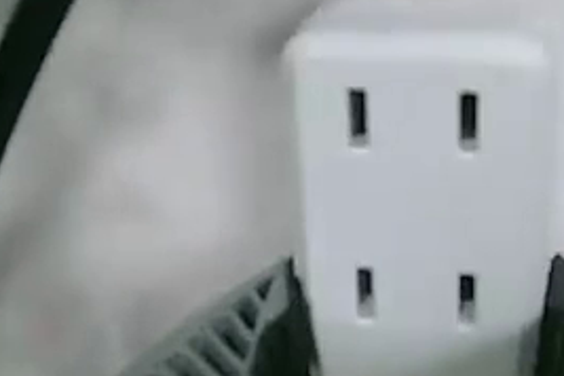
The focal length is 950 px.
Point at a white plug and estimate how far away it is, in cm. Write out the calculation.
Pixel: (425, 108)
Opposite edges: (303, 208), (550, 208)
Apparent size = 550 - 303 = 247 px
Real size: about 2.7 cm
Distance = focal length * real size / apparent size = 950 * 2.7 / 247 = 10.4 cm
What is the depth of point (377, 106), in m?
0.100
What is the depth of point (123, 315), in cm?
13.7
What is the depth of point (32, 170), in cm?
13.0
